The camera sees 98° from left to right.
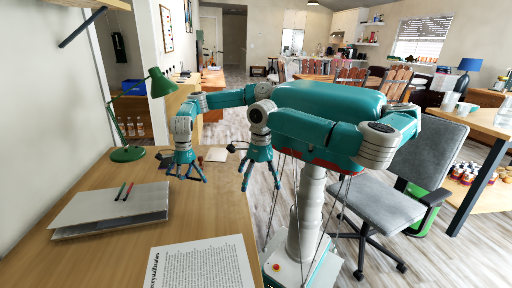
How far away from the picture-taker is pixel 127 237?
0.705 m

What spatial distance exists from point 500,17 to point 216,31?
27.961ft

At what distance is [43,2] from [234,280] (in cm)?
113.2

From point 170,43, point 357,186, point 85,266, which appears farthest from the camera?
point 170,43

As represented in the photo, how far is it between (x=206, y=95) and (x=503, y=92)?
4.531 metres

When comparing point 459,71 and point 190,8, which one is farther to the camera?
point 190,8

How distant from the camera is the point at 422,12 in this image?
16.568 ft

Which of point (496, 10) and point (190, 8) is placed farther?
point (190, 8)

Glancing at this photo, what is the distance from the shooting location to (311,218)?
110.1cm

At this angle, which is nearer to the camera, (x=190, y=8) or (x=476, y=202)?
(x=476, y=202)

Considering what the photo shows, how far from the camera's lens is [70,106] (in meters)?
0.928

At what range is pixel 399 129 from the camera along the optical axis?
0.536m

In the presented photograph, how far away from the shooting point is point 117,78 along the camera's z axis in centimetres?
296.9

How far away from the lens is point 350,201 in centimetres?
138.1

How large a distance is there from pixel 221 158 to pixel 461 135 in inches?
50.76

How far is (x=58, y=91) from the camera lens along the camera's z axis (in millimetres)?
860

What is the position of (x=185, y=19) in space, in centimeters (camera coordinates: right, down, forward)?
(-136.7, -241.5, 433.5)

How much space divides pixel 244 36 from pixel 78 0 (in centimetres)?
1267.6

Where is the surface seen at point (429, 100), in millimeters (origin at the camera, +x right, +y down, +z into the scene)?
(3361, -843, 4329)

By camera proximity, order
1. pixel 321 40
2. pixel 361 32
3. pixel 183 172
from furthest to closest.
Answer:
pixel 321 40, pixel 361 32, pixel 183 172

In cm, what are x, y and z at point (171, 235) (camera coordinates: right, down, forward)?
(-27.2, 29.5, 72.0)

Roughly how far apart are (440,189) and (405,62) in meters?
5.516

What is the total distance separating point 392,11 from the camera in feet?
19.388
